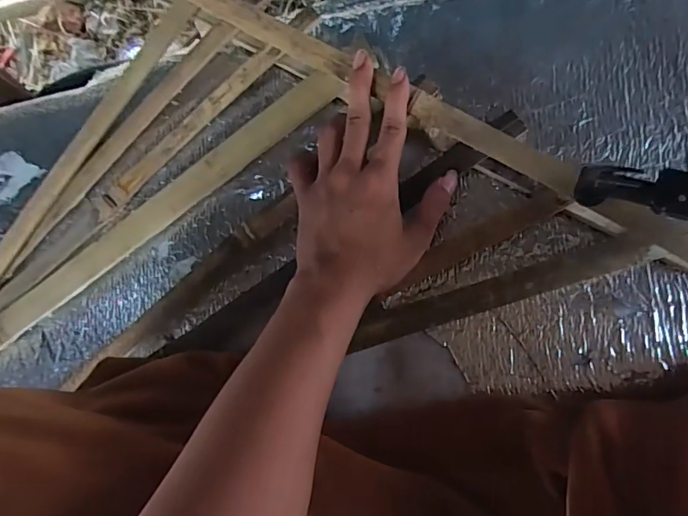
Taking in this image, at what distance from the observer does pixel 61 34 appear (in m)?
1.34

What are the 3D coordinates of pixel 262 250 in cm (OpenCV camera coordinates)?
(-6.9, -0.4, 40.9)

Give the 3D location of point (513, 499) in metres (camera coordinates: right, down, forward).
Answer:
(0.110, 0.157, 0.277)

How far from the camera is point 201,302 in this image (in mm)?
411

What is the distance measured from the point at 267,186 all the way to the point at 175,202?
0.272 feet

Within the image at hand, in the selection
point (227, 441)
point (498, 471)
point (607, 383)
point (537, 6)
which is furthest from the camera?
point (537, 6)

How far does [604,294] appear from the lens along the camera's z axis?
33.7cm

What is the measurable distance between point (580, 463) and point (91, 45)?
1498mm

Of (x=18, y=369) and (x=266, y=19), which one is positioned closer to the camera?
(x=266, y=19)

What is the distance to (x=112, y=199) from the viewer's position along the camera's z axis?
452mm

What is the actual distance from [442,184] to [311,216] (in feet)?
0.34

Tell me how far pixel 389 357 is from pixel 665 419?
19.4 centimetres

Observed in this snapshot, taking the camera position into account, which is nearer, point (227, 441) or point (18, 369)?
point (227, 441)

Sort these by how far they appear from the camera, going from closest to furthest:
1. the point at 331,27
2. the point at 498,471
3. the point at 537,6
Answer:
1. the point at 498,471
2. the point at 537,6
3. the point at 331,27

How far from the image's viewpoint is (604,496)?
0.763ft

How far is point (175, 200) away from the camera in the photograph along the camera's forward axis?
1.413 feet

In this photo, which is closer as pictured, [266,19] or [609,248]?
[609,248]

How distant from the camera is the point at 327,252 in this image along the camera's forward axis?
337 mm

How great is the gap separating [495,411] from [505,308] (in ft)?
0.27

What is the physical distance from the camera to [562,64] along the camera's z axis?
0.37 metres

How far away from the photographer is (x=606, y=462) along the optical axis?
0.25m

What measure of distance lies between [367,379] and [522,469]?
0.14m

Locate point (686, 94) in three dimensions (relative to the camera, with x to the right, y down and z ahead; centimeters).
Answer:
(25.6, -12.0, 34.3)
